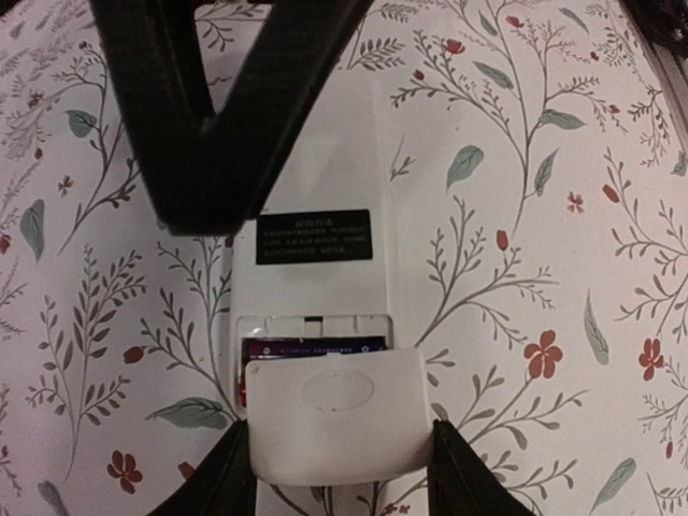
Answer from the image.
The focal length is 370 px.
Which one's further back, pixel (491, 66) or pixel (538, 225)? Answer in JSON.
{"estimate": "pixel (491, 66)"}
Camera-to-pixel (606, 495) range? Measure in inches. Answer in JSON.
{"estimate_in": 4}
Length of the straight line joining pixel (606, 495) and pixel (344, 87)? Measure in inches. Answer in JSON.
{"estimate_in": 8}
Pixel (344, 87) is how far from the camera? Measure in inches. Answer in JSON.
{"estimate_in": 5}
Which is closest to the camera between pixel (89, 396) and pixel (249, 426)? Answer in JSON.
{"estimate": "pixel (249, 426)"}
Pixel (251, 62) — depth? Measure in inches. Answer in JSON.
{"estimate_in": 2}
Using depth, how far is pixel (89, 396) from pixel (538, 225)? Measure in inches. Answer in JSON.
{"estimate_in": 8}
